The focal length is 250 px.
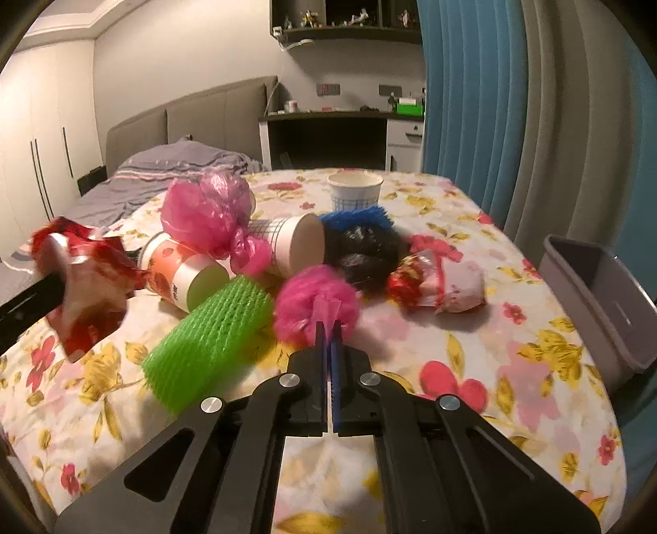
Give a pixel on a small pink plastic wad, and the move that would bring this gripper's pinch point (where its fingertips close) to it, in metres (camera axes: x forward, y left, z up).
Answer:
(316,302), offset (0.016, 0.007, 0.018)

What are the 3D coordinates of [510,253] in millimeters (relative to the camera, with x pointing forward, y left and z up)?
(299, -266, 23)

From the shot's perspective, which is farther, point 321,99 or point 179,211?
point 321,99

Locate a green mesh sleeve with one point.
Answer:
(210, 337)

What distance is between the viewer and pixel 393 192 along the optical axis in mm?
489

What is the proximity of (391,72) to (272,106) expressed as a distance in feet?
3.023

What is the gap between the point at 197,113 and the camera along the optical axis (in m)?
1.467

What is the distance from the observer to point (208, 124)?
1.485 m

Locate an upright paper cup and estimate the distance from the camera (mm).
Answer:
[355,195], 286 mm

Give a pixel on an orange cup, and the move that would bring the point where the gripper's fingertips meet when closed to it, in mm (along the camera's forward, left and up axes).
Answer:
(181, 273), offset (62, 125, 33)

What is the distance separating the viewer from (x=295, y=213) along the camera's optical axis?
0.407m

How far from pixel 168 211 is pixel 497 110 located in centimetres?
75.7

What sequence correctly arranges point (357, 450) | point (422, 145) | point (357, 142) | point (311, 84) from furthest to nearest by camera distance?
point (311, 84), point (357, 142), point (422, 145), point (357, 450)

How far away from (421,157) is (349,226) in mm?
1278

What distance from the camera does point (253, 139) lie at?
1508 mm

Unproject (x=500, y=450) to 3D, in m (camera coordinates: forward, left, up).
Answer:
(0.042, -0.046, -0.048)

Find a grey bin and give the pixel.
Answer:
(603,300)

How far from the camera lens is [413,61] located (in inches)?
52.93

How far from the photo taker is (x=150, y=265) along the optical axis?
200 millimetres

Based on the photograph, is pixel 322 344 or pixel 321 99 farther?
pixel 321 99

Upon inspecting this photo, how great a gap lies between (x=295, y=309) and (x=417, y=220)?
11.74 inches

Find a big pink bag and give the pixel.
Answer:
[210, 212]

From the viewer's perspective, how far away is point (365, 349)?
19.1cm
